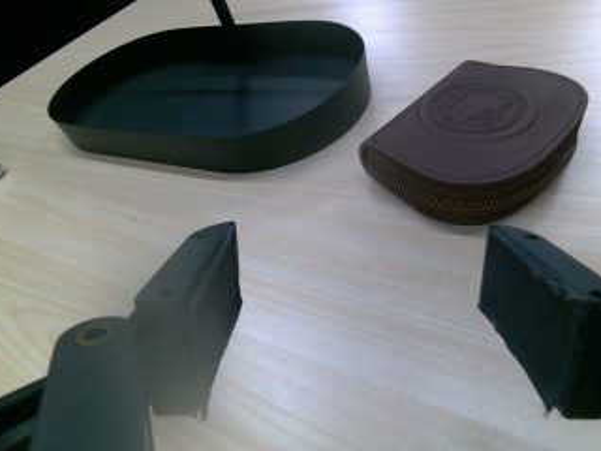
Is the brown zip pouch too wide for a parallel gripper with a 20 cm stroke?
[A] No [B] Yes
A
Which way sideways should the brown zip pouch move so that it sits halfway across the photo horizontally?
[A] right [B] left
B
